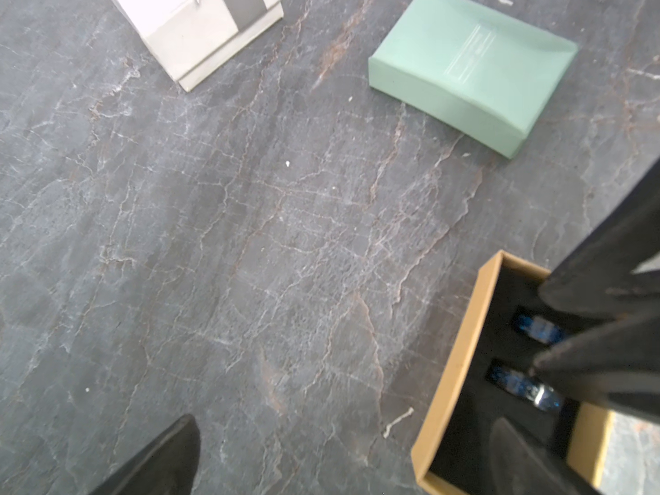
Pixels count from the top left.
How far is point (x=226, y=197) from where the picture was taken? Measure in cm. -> Roughly 16.1cm.
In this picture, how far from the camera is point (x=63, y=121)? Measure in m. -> Roughly 0.194m.
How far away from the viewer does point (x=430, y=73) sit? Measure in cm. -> Roughly 14.0cm.
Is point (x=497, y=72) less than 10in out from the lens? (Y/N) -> Y.
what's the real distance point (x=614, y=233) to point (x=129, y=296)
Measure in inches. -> Roughly 7.5in.
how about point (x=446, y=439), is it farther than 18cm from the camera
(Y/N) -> N.
